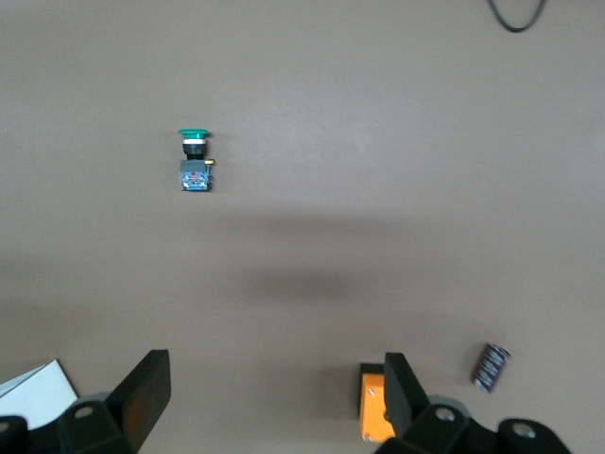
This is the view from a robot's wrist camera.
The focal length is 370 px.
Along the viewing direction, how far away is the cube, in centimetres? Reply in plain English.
The cube sits about 47.7 cm away.
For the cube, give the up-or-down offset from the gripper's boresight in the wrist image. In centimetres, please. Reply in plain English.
21.1 cm down relative to the gripper axis.
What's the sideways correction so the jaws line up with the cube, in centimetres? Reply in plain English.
Approximately 10.4 cm to the right.
